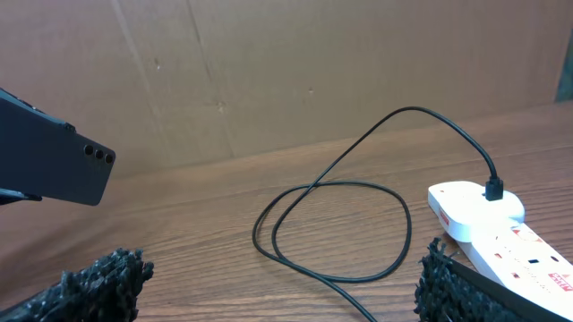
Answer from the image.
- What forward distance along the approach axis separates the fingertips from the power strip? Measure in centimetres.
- 12.6 cm.
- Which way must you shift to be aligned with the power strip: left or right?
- Right.
